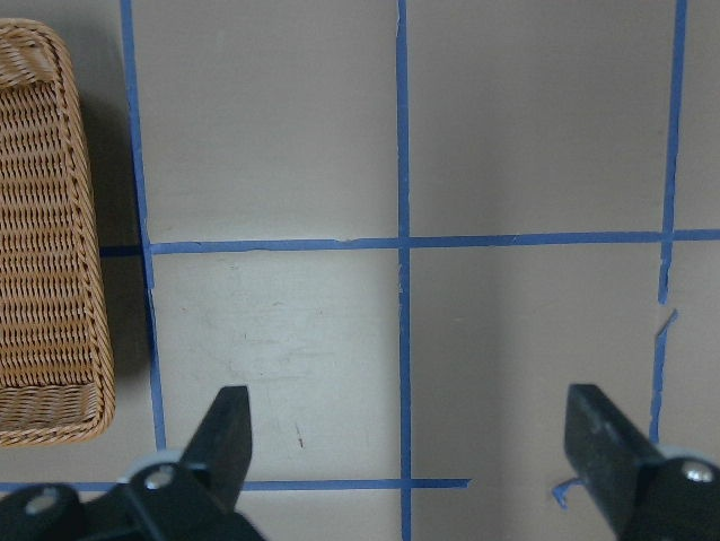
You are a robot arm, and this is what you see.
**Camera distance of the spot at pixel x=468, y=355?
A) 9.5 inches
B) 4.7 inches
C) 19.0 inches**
C) 19.0 inches

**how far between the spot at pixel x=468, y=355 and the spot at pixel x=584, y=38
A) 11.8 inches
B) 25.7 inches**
A) 11.8 inches

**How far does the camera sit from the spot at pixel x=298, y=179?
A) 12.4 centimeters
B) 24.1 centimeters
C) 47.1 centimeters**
C) 47.1 centimeters

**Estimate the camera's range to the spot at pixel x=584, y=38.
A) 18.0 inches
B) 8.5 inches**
A) 18.0 inches

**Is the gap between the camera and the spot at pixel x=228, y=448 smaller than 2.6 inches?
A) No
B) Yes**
A) No

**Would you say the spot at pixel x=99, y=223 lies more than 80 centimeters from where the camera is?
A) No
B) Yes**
A) No

